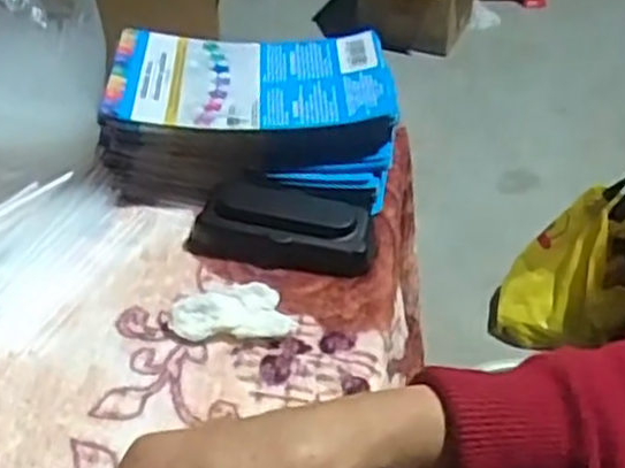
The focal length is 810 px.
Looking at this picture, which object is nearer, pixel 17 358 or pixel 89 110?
pixel 17 358

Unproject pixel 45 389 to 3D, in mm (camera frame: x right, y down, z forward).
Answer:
(-138, 80, 413)

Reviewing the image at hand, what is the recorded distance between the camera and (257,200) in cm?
49.1

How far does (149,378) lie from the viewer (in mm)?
421

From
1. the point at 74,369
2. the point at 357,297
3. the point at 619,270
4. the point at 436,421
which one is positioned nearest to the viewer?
the point at 436,421

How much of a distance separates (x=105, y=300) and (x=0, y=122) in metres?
0.127

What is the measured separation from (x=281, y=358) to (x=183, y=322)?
0.190ft

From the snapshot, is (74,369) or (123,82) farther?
(123,82)

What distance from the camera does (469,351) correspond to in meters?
1.614

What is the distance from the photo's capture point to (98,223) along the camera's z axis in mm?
502

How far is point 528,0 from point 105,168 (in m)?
2.541

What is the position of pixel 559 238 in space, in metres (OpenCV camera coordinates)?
(0.438, 0.008, 1.457)

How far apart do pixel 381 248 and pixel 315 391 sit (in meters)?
0.119

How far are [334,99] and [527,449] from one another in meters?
0.264

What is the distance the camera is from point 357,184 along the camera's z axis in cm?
51.5

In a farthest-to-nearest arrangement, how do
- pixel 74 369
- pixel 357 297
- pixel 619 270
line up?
1. pixel 619 270
2. pixel 357 297
3. pixel 74 369

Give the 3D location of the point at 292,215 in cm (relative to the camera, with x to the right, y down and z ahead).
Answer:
(-1.2, -1.1, 48.6)

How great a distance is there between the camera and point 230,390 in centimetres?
41.7

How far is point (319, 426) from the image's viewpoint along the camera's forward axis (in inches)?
12.51

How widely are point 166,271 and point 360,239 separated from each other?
0.117 meters

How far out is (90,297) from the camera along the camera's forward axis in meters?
0.462

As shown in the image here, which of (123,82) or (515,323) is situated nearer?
(123,82)

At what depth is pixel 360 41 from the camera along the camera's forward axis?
56.6 cm
